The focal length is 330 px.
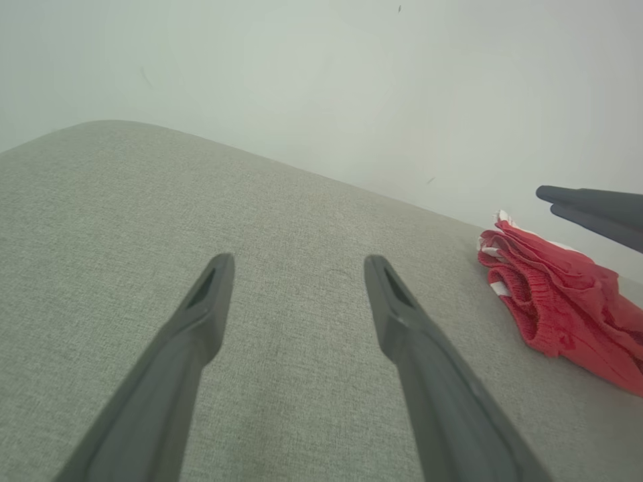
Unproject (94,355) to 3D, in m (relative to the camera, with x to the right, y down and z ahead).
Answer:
(-0.128, 0.065, 0.166)

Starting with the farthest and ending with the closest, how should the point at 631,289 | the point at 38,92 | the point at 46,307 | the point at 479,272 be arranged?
the point at 38,92, the point at 631,289, the point at 479,272, the point at 46,307

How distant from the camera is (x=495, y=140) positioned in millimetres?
640

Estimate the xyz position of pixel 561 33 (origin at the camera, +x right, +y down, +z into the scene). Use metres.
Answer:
(0.386, -0.334, 0.550)

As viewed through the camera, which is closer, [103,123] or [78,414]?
[78,414]

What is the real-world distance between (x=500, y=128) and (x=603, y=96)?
0.171 m

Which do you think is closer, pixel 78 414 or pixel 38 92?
pixel 78 414

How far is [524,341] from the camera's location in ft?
0.954

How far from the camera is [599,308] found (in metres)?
0.271

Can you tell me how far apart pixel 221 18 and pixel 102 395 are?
597 millimetres

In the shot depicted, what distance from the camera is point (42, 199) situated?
0.245 meters

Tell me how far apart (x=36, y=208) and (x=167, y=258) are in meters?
0.120

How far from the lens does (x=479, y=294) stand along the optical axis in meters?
0.326

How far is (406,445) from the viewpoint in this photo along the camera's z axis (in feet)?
0.603

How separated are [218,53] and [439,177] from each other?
1.568ft

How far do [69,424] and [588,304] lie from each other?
0.362 meters

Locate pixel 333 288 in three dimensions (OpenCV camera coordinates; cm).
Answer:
(0.9, 3.9, 26.4)

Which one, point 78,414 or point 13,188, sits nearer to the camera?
point 78,414

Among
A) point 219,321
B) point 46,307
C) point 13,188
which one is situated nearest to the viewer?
point 219,321

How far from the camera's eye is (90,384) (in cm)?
15.5

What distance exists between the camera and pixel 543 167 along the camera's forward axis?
0.664 metres

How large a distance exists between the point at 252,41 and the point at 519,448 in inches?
25.36

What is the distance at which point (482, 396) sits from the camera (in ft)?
0.215
